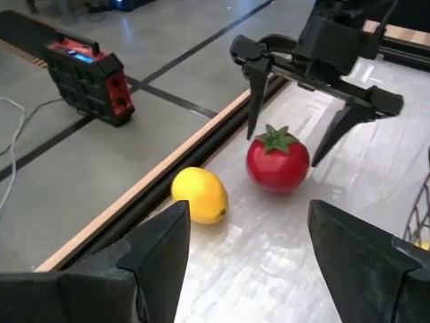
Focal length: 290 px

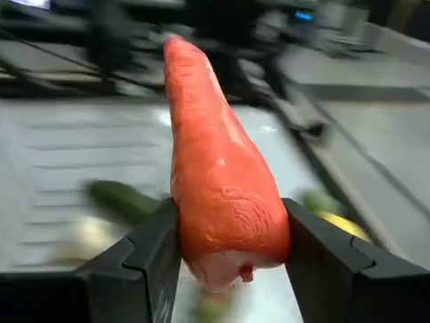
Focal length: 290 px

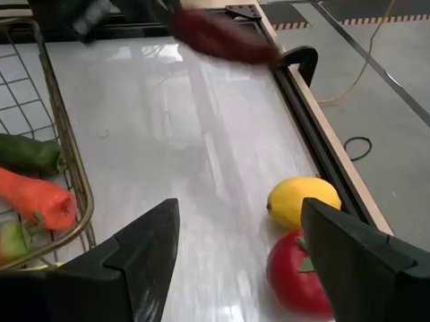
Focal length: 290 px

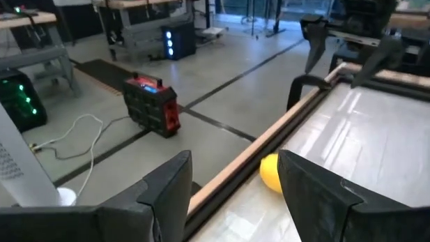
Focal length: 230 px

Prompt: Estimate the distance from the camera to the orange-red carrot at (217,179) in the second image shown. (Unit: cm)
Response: about 9.7 cm

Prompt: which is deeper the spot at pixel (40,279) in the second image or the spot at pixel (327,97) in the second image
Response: the spot at pixel (327,97) in the second image

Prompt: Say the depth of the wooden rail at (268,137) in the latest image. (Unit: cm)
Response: about 43.6 cm

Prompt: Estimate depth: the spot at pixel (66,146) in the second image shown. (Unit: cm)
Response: about 47.5 cm

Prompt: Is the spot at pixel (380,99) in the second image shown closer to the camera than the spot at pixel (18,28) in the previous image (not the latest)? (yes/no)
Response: no

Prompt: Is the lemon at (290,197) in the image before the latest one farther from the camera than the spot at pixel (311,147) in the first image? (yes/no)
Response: no

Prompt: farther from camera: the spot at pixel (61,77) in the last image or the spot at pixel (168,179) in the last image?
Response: the spot at pixel (61,77) in the last image

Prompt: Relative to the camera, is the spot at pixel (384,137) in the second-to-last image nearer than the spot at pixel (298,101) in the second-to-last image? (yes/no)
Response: no

